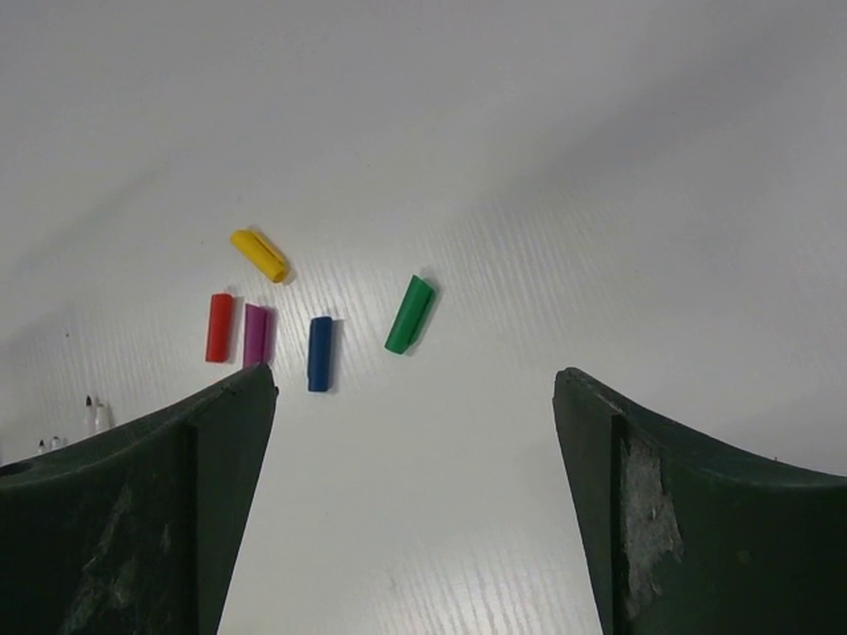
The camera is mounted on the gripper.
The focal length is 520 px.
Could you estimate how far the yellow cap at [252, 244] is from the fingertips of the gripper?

19.8 cm

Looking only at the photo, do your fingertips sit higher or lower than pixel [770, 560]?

higher

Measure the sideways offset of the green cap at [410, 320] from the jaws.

0.9 cm to the left

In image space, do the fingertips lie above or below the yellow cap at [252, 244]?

below

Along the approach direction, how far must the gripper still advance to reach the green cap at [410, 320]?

8.9 cm

